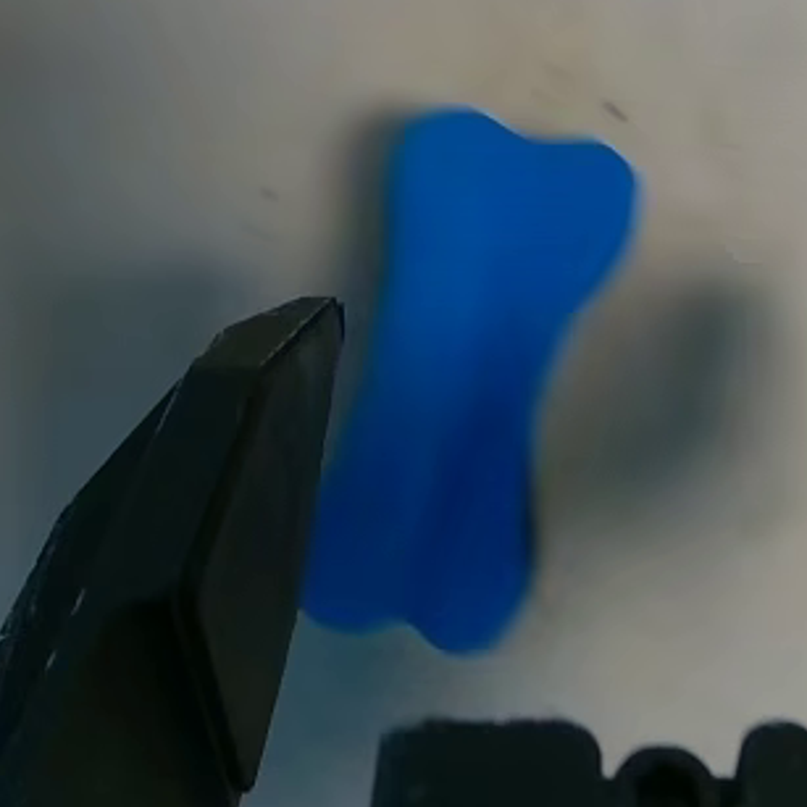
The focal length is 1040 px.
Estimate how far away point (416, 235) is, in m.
0.14
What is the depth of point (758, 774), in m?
0.06
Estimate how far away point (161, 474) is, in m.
0.08
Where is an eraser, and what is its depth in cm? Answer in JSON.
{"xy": [453, 400], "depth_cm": 13.2}
